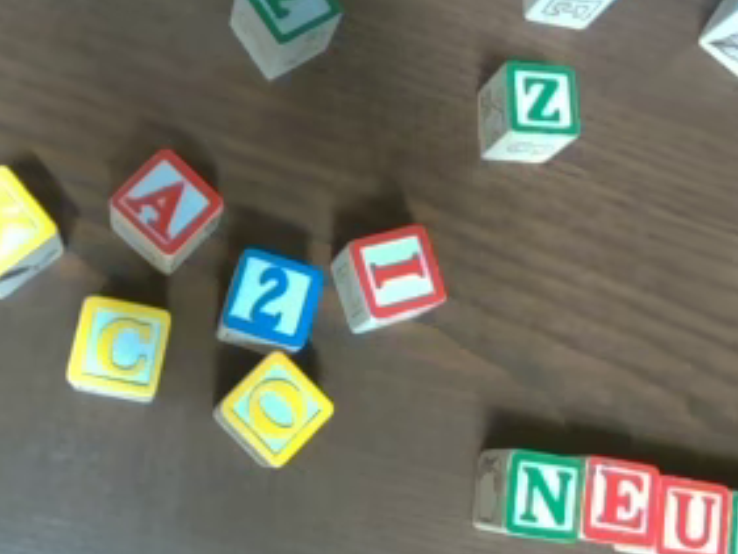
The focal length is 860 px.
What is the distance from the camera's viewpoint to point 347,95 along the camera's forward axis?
355 mm

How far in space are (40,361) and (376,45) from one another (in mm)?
187

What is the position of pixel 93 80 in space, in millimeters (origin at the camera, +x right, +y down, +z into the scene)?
(-107, -76, 329)

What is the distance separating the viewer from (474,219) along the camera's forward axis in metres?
0.36

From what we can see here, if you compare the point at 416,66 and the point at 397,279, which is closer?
the point at 397,279

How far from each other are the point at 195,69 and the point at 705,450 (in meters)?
0.26

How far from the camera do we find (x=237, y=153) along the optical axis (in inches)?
13.29

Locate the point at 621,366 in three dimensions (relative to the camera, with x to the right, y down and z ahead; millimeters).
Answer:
(104, 38, 361)

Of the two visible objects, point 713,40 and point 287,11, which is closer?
point 287,11

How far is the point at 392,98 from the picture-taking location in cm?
36.1

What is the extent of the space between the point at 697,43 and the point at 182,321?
269 mm

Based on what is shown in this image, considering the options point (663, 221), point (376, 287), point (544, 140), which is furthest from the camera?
point (663, 221)

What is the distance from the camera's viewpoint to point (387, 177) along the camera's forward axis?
1.155ft

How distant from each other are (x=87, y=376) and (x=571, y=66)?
0.810ft

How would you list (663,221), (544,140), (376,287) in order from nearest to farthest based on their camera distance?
(376,287)
(544,140)
(663,221)

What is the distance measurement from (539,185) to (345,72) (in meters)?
0.10

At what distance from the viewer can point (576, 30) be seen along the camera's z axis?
39.2 centimetres

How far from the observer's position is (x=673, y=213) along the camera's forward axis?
38.4cm

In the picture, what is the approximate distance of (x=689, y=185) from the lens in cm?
39.0

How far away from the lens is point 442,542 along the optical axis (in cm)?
32.5

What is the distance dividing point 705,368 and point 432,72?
172 mm

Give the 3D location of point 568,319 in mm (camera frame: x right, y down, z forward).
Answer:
(82, 18, 359)

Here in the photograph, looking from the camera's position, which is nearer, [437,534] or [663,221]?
[437,534]
